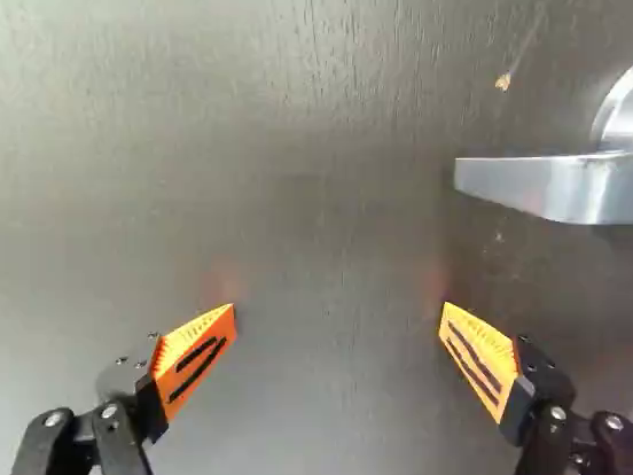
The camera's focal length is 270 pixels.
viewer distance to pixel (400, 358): 0.185 m
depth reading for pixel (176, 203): 0.161 m
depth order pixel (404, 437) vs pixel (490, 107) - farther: pixel (404, 437)
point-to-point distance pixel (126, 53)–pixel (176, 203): 0.075 m
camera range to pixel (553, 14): 0.127 m
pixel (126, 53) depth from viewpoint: 0.138 m
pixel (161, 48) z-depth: 0.137 m
